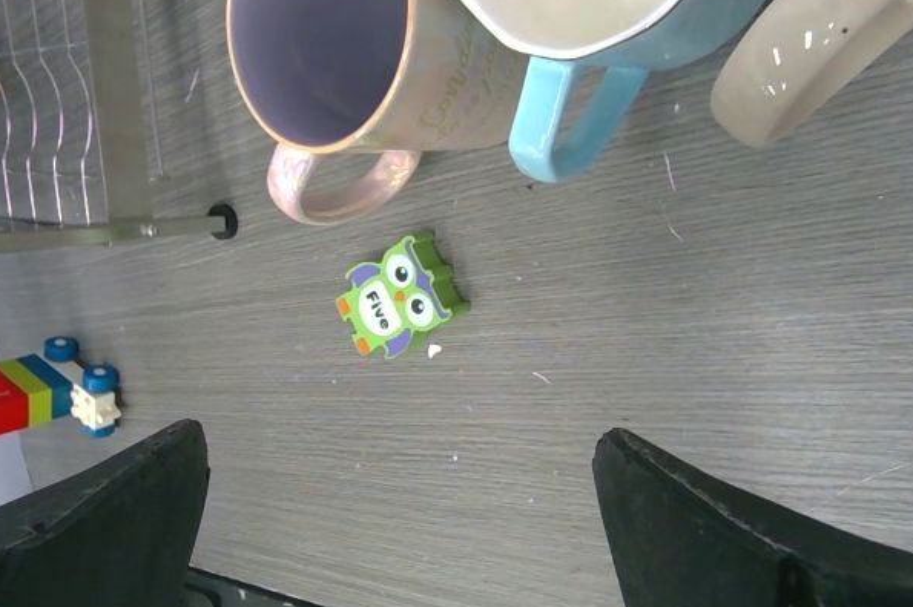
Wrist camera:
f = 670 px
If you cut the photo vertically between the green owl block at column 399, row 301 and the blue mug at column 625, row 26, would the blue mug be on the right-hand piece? Yes.
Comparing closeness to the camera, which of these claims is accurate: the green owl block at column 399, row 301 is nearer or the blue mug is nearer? The blue mug is nearer.
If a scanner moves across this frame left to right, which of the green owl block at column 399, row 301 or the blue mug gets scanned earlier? The green owl block.
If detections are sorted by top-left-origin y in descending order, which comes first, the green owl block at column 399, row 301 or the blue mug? The green owl block.
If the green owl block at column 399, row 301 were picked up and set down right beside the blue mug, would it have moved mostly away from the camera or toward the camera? Toward the camera.
